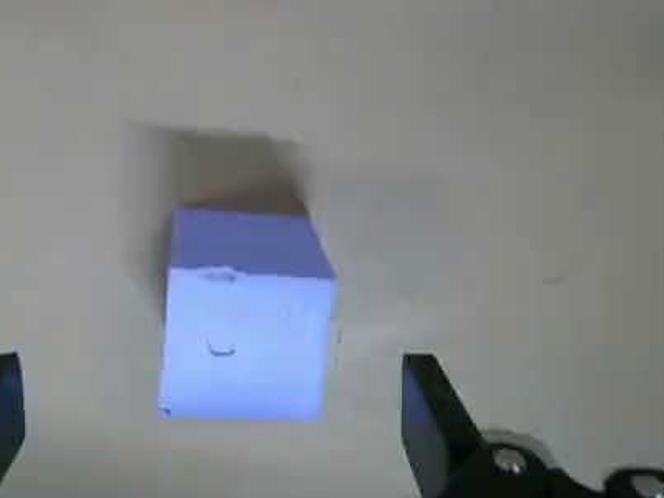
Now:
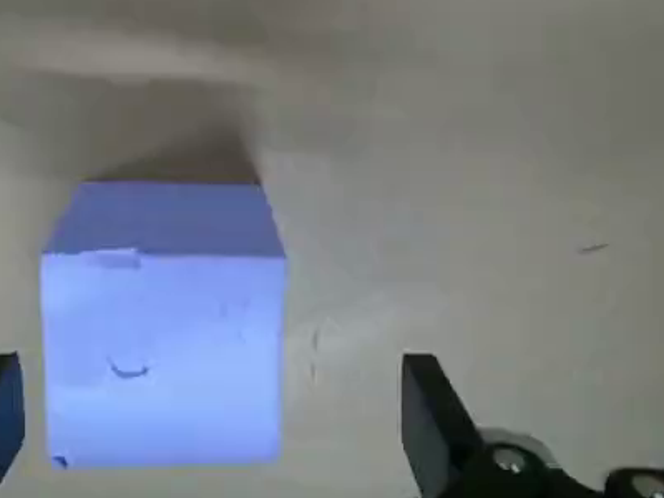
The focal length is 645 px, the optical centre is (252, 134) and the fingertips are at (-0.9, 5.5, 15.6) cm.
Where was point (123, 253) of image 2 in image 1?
[224, 270]
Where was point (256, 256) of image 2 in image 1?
[313, 277]
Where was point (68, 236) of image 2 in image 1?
[183, 253]
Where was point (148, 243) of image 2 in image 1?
[240, 263]
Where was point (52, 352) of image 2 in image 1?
[171, 335]
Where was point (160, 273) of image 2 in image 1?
[247, 285]
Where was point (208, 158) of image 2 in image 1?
[269, 193]
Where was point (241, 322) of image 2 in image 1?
[299, 322]
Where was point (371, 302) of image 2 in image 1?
[388, 311]
